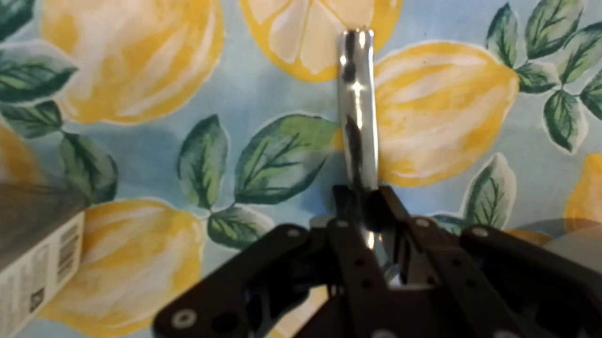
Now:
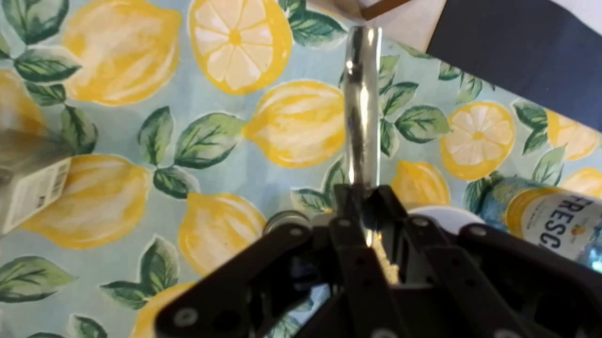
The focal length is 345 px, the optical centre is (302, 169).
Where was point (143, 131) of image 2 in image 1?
[183, 158]
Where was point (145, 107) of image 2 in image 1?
[181, 120]
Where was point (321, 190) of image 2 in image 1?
[462, 215]
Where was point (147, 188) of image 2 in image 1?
[201, 243]
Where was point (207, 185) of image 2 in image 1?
hidden
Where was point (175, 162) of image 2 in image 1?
[236, 199]
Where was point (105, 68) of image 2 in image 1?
[113, 66]
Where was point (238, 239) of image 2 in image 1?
hidden
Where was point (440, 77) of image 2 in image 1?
out of view
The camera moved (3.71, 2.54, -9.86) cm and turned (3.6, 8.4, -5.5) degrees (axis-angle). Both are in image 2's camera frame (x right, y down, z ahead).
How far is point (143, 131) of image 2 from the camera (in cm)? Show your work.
Same point in image 1: (183, 158)
Lens distortion: small
With the camera's turn undone = (183, 158) rotated by (-3.6, -8.4, 5.5) degrees = (124, 165)
Disparity in y = 165 - 131 = 34 px
Pixels from centre = 165 - 169 = -4 px
Depth = (focal length * move down - pixels from centre * move ahead) / disparity = (345 * 2.54 - (-4) * (-9.86)) / 34 = (876.3 - 39.44) / 34 = 836.86 / 34 = 24.6 cm
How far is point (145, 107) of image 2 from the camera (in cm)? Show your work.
Same point in image 1: (181, 120)
Lens distortion: small
With the camera's turn undone = (181, 120) rotated by (-3.6, -8.4, 5.5) degrees = (127, 125)
Disparity in x = 127 - 145 = -18 px
Pixels from centre = 127 - 302 = -175 px
Depth = (focal length * move right - pixels from centre * move ahead) / disparity = (345 * 3.71 - (-175) * (-9.86)) / (-18) = (1279.95 - 1725.5) / (-18) = -445.55 / (-18) = 24.8 cm
